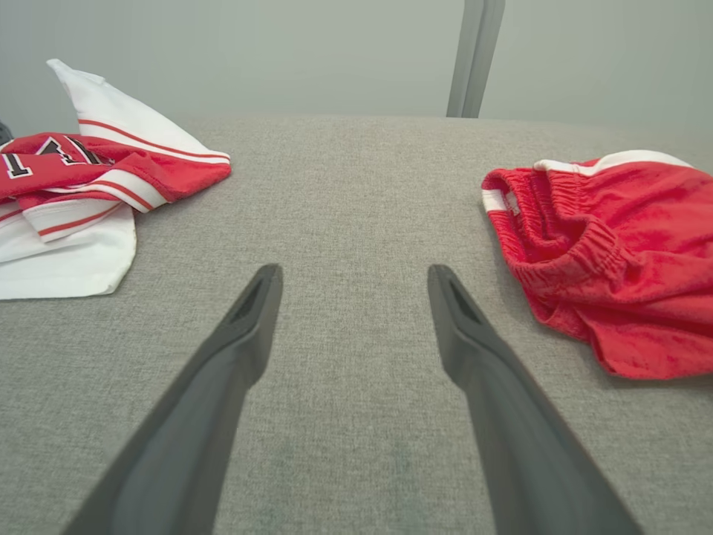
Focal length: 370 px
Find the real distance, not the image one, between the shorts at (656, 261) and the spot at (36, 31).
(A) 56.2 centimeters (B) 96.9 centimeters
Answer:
(B) 96.9 centimeters
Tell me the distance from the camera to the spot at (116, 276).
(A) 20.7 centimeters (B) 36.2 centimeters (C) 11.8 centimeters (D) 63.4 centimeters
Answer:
(A) 20.7 centimeters
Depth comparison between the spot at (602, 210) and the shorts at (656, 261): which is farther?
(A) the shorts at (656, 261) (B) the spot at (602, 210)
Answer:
(B) the spot at (602, 210)
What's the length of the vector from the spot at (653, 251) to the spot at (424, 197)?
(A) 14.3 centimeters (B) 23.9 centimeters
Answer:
(A) 14.3 centimeters
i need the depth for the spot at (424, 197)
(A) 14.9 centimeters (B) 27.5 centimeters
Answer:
(B) 27.5 centimeters
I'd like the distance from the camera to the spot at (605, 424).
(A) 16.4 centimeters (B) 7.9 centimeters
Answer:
(A) 16.4 centimeters
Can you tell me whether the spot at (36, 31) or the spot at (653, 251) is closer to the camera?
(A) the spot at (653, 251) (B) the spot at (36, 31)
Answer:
(A) the spot at (653, 251)
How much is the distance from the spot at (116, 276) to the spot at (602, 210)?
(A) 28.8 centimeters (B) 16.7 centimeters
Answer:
(A) 28.8 centimeters
